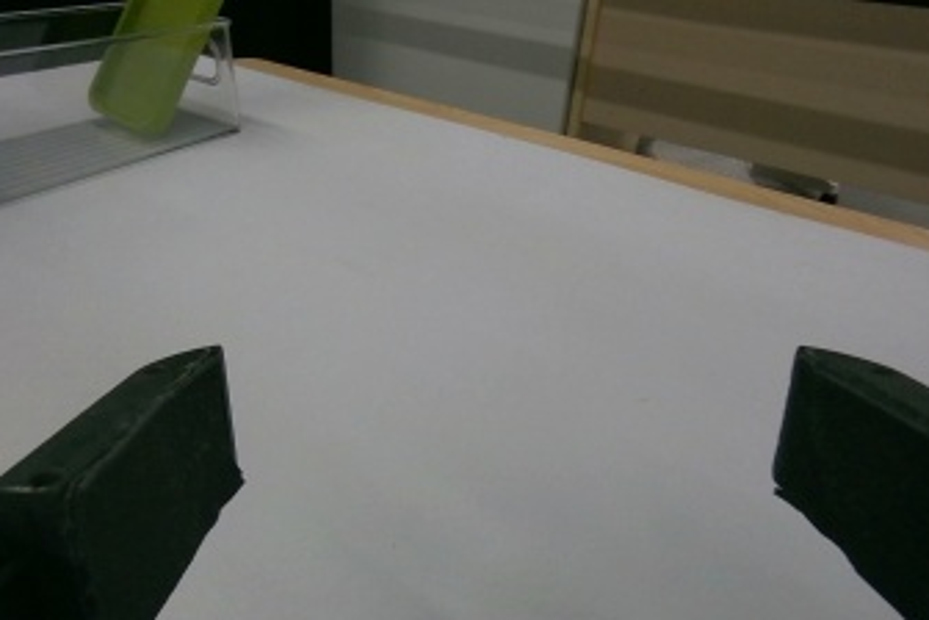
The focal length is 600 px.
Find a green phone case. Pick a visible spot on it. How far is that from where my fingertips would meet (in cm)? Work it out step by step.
Where the fingertips would meet: at (496, 366), depth ≈ 11.2 cm
Green phone case: at (147, 65), depth ≈ 36.5 cm
Forward = object depth - fingertip depth = 36.5 - 11.2 = 25.3 cm
Right of the fingertips ≈ -19.3 cm
Down from the fingertips ≈ -16.9 cm
Total distance = √(forward² + right² + down²) = √(25.3² + (-19.3)² + (-16.9)²) = 36.0 cm
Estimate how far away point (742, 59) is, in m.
1.238
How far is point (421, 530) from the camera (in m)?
0.177
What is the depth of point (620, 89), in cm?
141.2
